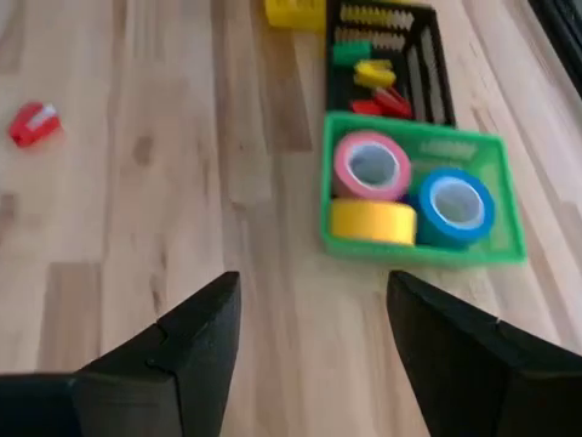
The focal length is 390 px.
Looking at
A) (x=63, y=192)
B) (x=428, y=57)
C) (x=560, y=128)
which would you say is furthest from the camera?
(x=560, y=128)

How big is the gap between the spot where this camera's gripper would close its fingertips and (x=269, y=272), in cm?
20.5

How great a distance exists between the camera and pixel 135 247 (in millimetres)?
305

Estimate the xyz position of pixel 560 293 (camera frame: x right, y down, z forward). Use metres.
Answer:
(0.231, 0.064, 0.338)

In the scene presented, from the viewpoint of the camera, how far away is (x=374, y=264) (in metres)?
0.33

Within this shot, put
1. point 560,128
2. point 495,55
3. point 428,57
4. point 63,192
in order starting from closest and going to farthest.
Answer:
point 63,192 < point 428,57 < point 560,128 < point 495,55

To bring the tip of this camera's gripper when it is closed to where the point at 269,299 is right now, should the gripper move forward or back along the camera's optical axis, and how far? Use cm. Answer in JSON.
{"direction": "forward", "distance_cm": 19.3}

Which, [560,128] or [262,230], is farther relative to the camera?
[560,128]

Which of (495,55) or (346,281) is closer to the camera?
(346,281)

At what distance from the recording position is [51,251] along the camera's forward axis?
295 mm

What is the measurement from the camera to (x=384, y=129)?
1.050 feet

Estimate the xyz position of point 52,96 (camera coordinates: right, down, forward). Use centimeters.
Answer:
(-22.0, -11.2, 35.4)

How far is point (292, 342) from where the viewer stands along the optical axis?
29.1cm

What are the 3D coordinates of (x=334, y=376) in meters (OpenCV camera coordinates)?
(0.031, 0.115, 0.285)

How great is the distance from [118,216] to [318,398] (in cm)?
20.8

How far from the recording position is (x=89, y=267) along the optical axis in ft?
0.96

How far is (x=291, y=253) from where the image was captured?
32.1 centimetres

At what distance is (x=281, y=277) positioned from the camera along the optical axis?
311mm

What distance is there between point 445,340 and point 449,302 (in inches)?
0.40

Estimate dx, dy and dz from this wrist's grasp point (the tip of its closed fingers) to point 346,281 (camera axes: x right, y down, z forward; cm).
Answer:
(3.6, 3.1, 20.8)

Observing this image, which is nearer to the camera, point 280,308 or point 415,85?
point 280,308

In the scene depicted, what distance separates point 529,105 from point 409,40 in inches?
5.88

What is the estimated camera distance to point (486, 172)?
328mm

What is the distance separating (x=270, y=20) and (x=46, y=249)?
312 mm

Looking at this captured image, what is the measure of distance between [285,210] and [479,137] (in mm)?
170

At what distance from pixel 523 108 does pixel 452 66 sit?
0.09 m

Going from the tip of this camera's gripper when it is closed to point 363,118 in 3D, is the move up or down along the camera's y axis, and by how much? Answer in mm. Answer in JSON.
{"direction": "up", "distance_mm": 99}
